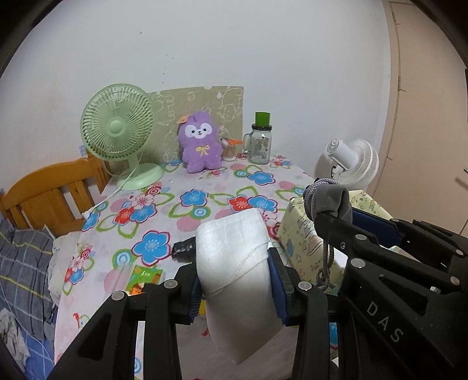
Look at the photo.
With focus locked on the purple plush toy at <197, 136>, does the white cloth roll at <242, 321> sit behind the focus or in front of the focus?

In front of the focus.

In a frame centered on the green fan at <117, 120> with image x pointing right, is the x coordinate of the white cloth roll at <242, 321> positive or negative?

Positive.

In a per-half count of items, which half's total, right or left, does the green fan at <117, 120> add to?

Left.

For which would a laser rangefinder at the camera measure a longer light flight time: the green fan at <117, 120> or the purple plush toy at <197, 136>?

The purple plush toy.

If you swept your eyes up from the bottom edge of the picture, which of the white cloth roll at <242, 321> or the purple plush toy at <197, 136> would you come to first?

The white cloth roll.

